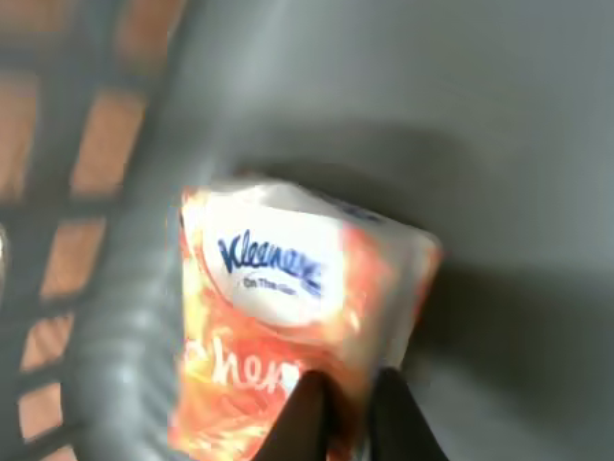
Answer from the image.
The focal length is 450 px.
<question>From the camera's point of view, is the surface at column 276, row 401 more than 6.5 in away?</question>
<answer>no</answer>
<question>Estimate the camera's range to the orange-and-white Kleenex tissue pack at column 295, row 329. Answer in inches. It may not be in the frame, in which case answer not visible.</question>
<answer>3 in</answer>
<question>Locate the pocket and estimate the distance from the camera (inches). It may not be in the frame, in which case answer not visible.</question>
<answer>not visible</answer>
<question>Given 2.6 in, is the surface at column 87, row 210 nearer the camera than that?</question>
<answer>no</answer>
